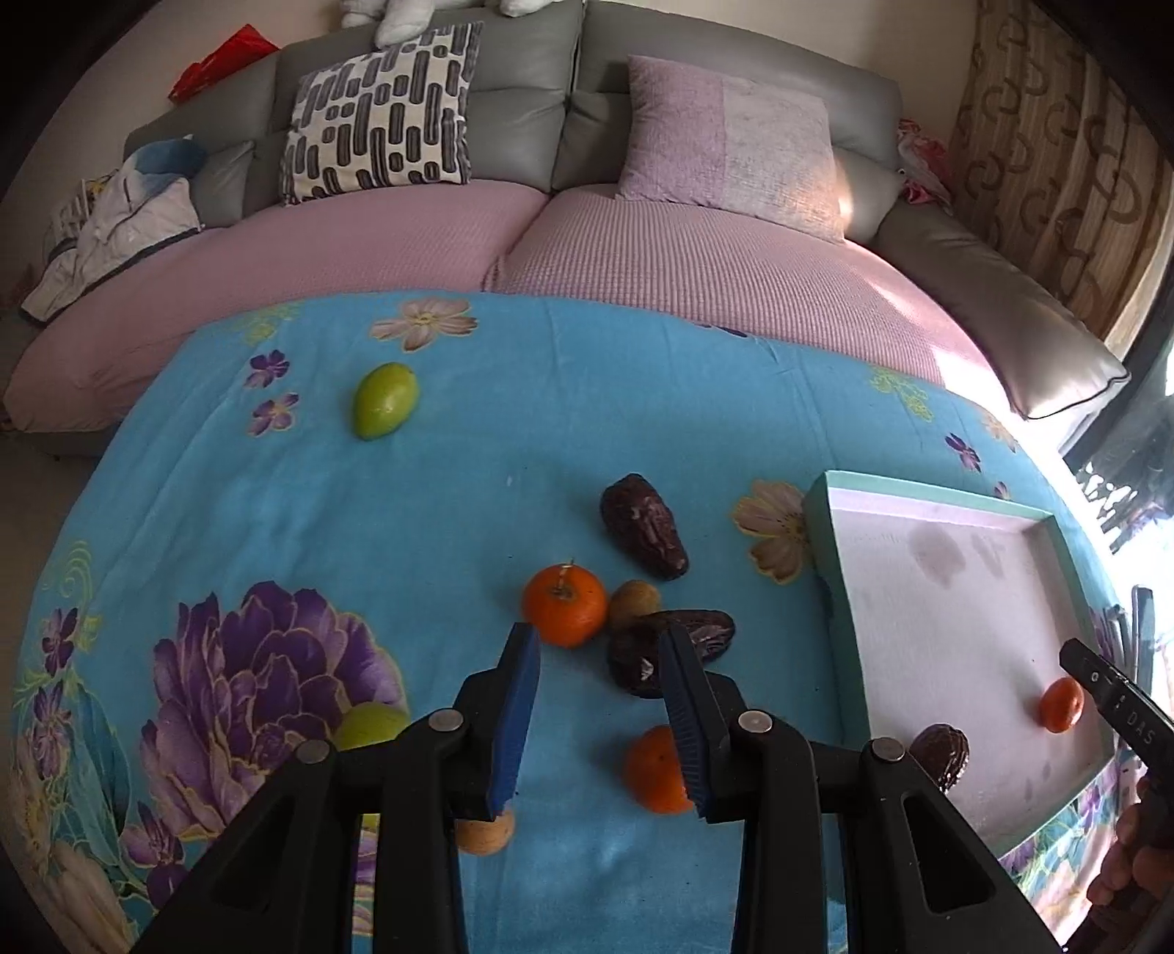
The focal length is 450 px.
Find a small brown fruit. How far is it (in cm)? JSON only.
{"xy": [637, 597], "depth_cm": 19.2}
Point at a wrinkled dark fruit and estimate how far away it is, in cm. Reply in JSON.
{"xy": [633, 511], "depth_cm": 20.9}
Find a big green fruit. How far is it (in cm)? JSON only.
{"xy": [389, 392], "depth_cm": 24.1}
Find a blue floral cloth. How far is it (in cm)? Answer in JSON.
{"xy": [254, 571], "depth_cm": 18.6}
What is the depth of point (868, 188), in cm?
64.1
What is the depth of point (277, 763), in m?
0.137
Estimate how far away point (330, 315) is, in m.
0.315
